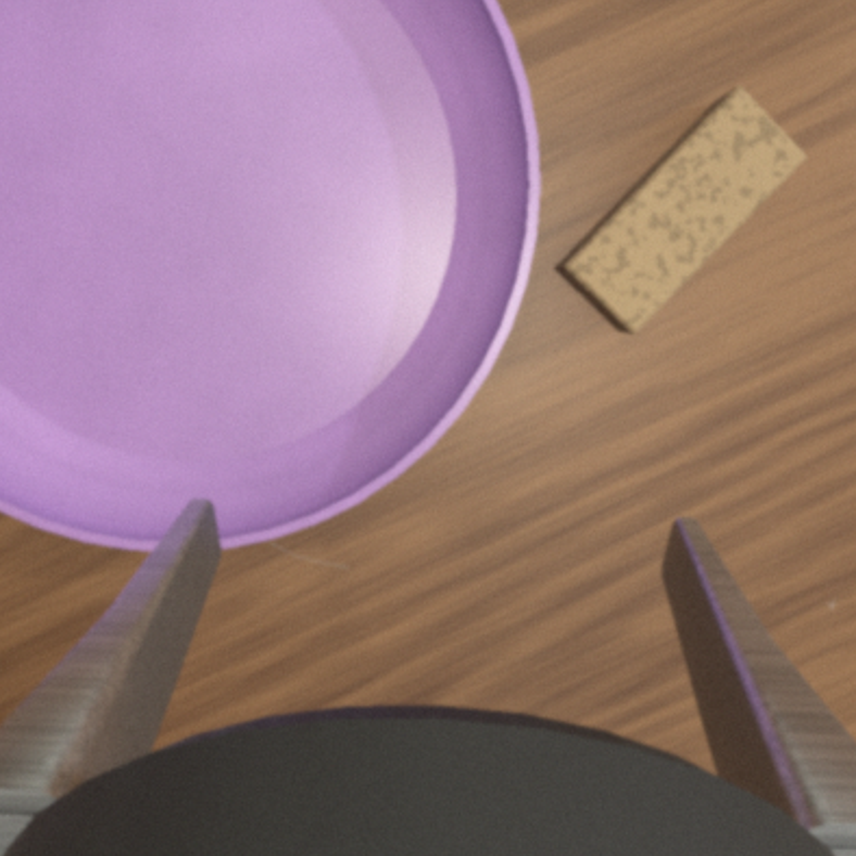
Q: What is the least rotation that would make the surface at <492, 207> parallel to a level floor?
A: approx. 35 deg
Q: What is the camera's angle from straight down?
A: approx. 11 deg
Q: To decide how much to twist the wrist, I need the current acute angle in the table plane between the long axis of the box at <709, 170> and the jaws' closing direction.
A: approx. 48 deg
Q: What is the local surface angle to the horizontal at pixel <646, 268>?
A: approx. 0 deg
